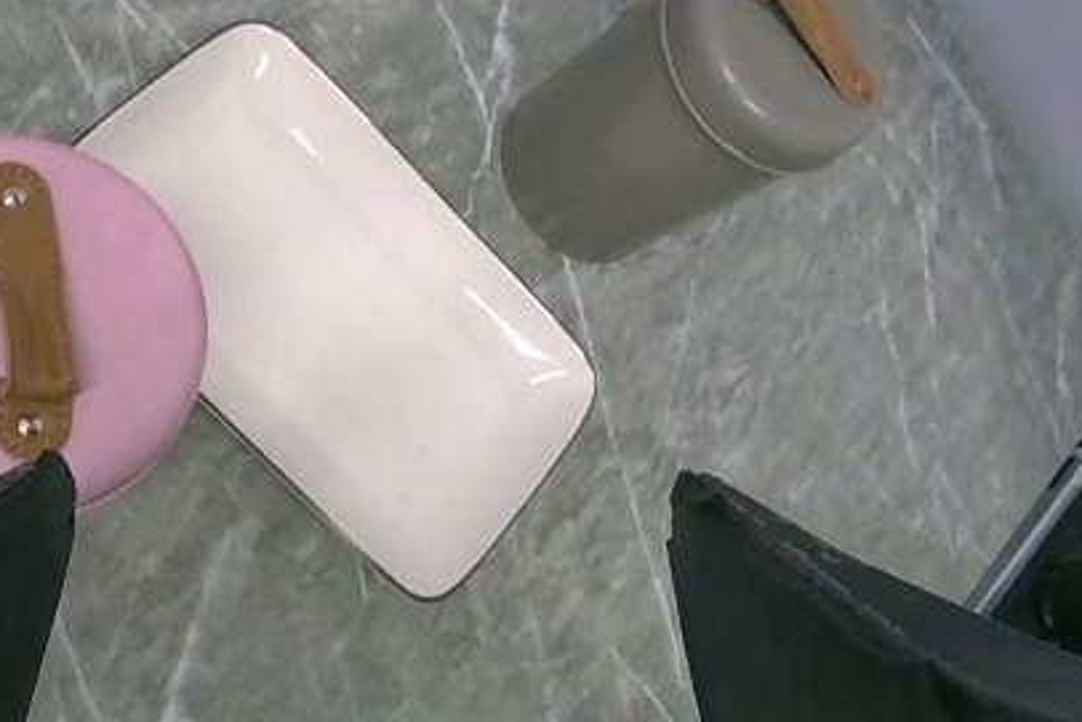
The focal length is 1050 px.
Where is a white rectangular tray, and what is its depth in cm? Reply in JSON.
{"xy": [387, 361], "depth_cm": 49.0}
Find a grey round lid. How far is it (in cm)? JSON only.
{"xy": [760, 91], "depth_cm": 42.2}
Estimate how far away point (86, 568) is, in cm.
42.7
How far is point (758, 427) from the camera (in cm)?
59.5
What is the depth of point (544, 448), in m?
0.50
